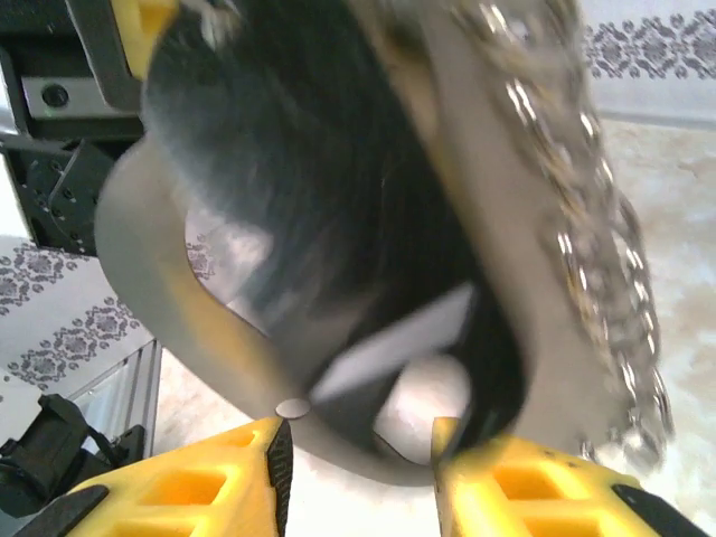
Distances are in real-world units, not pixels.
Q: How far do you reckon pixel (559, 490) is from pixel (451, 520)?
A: About 1.9 cm
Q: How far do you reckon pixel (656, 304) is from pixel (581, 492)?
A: About 34.1 cm
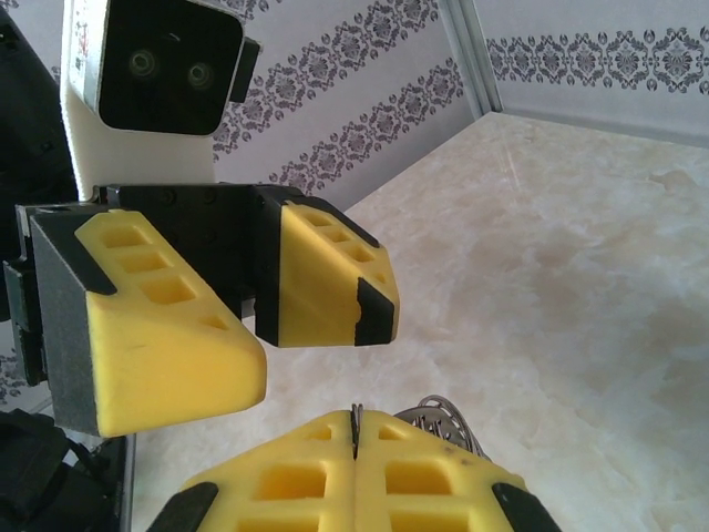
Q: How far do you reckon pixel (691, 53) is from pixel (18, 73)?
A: About 57.6 cm
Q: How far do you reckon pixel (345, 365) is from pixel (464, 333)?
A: About 12.9 cm
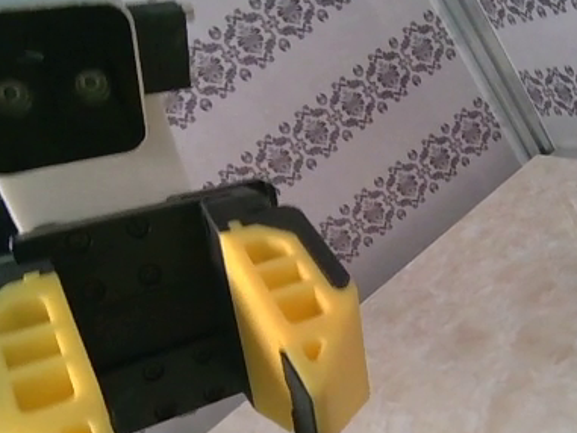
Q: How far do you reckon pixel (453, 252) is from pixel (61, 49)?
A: About 63.3 cm
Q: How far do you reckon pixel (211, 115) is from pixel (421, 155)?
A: About 28.3 cm
